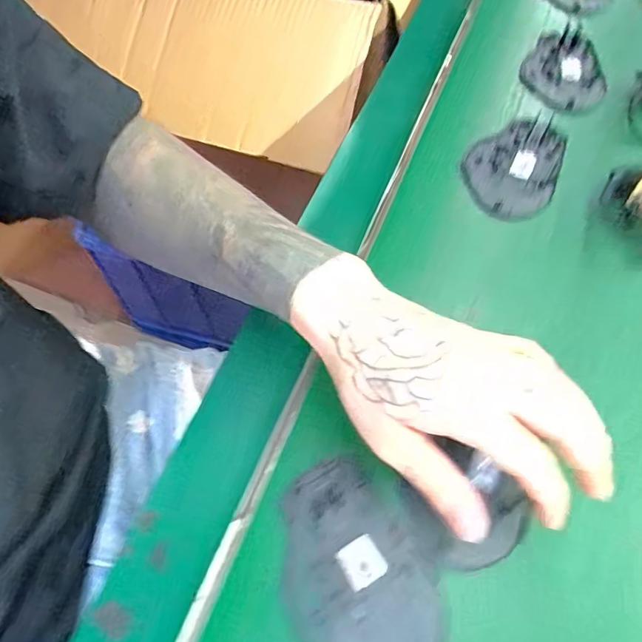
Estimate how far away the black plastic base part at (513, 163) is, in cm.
40.5
